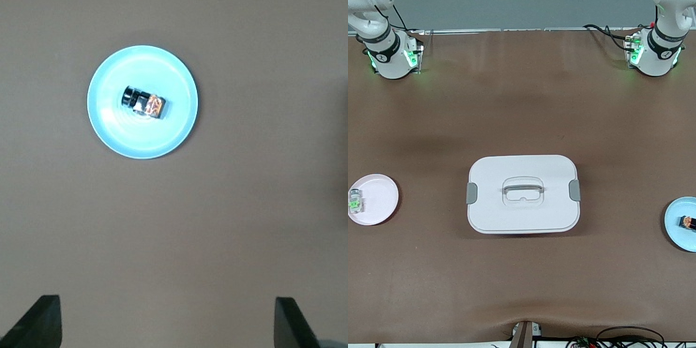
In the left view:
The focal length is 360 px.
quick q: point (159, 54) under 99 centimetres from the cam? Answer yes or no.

Yes.

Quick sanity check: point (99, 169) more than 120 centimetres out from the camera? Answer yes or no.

No.

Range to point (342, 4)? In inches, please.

Roughly 22.6 inches.

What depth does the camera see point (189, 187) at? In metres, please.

Roughly 0.631 metres.

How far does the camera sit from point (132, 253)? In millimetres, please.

Roughly 654 millimetres.

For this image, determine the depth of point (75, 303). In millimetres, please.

Roughly 676 millimetres.

